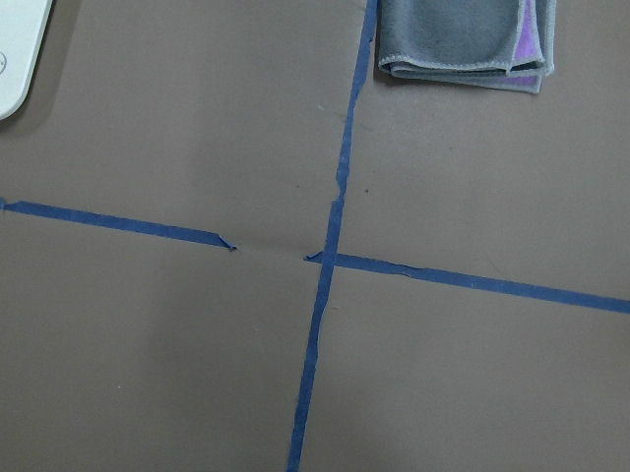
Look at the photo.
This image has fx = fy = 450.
### does the camera sit more than 0.8 m from pixel x=210, y=89
A: No B: Yes
A

### Tell me the distance between pixel x=318, y=38 and pixel x=210, y=89.
A: 0.098 m B: 0.307 m C: 0.544 m D: 0.173 m
A

### please estimate depth for pixel x=318, y=38
A: 1.123 m B: 0.371 m C: 0.645 m D: 1.953 m
B

